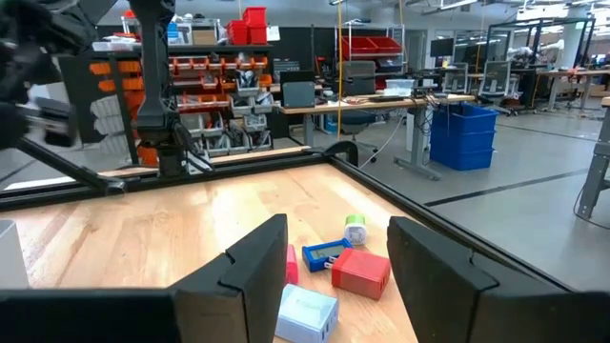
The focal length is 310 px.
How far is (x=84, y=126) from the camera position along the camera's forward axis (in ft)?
10.931

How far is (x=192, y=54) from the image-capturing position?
2.079 metres

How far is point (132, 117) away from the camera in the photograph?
2362 mm

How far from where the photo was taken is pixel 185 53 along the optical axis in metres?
2.067

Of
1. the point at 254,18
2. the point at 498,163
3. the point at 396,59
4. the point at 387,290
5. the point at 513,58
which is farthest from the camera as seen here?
the point at 513,58

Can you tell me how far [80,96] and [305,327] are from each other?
3901 mm

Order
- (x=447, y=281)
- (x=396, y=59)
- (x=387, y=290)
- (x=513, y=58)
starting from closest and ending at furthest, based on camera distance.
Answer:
(x=447, y=281) → (x=387, y=290) → (x=396, y=59) → (x=513, y=58)

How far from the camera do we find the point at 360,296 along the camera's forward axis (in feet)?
1.093

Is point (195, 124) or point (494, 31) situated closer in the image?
point (195, 124)

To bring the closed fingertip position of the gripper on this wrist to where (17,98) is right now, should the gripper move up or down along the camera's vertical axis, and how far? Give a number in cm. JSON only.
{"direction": "up", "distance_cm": 9.7}

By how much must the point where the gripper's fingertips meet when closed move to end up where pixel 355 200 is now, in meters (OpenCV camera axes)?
(0.077, 0.034, 0.453)

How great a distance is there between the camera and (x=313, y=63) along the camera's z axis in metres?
4.576

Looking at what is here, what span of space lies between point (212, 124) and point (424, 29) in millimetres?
4327

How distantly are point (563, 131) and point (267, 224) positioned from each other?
18.050ft

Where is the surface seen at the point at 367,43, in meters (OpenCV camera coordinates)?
(0.797, -1.697, 4.058)

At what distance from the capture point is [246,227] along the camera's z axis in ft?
1.585

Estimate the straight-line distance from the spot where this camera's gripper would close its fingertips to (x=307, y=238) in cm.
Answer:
34.5

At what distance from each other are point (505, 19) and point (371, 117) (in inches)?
145.89

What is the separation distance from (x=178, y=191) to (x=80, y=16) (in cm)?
33.2

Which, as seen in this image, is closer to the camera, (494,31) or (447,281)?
(447,281)

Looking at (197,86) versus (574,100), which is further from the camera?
(574,100)

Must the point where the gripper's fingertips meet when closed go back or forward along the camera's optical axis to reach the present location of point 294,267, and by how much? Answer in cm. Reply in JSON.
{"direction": "forward", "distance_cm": 23.8}

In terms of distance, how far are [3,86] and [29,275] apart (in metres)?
0.229

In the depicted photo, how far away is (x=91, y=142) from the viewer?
11.149 ft

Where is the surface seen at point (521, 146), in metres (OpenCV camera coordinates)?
(2.562, -0.302, 3.639)

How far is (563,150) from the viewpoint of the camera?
11.255ft

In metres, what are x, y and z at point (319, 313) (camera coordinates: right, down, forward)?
(0.011, 0.129, 0.277)
